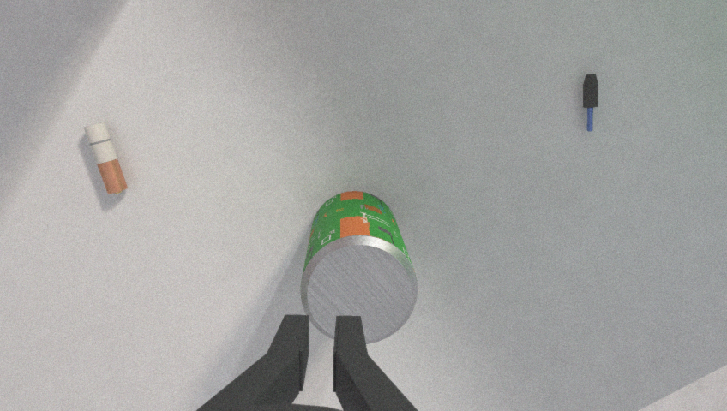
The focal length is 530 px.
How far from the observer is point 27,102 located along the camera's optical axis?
379 millimetres

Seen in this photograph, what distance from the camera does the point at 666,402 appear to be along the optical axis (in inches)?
57.68

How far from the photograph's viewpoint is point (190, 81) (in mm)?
380

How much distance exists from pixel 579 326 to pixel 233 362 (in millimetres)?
288

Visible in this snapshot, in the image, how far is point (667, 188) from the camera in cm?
41.4

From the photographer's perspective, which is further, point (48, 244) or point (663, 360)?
point (663, 360)

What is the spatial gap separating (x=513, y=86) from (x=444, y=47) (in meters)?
0.059

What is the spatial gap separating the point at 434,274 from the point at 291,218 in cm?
12.1

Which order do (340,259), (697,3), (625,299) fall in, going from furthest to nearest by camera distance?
(625,299) > (697,3) > (340,259)

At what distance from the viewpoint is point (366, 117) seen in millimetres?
391

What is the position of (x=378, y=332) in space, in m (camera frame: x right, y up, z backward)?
(0.008, -0.072, -0.300)

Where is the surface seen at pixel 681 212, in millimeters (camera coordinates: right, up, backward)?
(251, -6, -419)

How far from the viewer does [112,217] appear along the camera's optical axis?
1.317 ft

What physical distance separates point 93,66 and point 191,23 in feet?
0.251

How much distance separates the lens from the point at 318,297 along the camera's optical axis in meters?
0.293

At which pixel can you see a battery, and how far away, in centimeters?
(105,157), 37.7 centimeters

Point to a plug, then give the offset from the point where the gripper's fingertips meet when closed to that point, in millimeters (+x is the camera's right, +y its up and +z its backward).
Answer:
[590,98], offset (178, 121, -209)

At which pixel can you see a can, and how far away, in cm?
(357, 267), 29.0 cm

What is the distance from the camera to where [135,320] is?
1.387ft

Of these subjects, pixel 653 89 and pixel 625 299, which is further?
pixel 625 299
